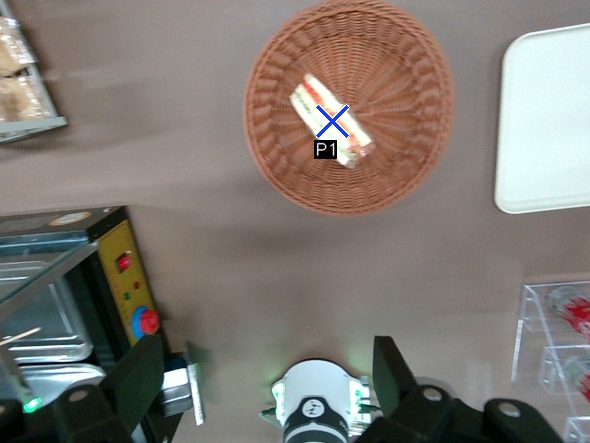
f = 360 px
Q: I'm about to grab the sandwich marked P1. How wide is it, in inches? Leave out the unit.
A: 2.0
